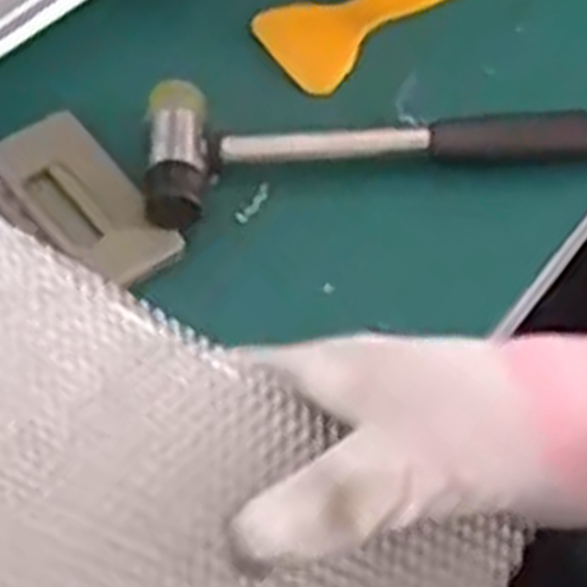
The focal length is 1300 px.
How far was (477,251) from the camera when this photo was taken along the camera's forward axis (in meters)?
0.53

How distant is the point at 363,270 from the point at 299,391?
0.541ft

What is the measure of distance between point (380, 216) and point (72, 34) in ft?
0.50

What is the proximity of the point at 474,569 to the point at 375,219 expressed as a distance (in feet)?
0.58

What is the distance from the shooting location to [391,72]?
55.6cm

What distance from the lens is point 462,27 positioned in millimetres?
565

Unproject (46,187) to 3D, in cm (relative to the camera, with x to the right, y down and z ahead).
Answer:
(-9.8, -4.2, 52.6)

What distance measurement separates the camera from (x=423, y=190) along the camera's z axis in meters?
0.53

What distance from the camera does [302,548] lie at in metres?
0.33

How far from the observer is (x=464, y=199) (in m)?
0.53

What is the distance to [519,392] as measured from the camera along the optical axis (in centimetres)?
36.8

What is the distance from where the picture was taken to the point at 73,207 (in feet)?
1.71

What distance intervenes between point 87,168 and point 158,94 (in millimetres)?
42

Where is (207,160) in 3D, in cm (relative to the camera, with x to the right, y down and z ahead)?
(-3.4, -5.3, 51.9)

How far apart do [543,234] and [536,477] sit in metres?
0.19

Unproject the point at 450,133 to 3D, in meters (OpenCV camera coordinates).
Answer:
(0.064, -0.065, 0.525)

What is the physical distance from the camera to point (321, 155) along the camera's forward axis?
52.2 centimetres

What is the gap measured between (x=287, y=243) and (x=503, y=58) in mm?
125
